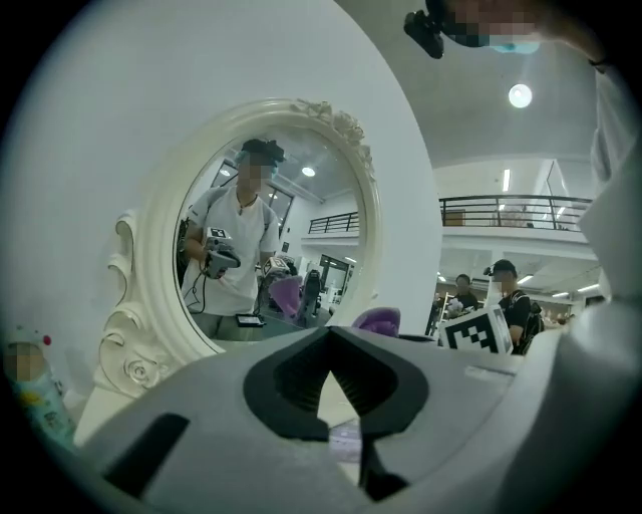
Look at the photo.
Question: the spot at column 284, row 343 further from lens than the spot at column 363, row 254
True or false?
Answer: False

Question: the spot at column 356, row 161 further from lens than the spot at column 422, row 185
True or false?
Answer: False

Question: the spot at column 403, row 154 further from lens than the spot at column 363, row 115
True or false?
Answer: True

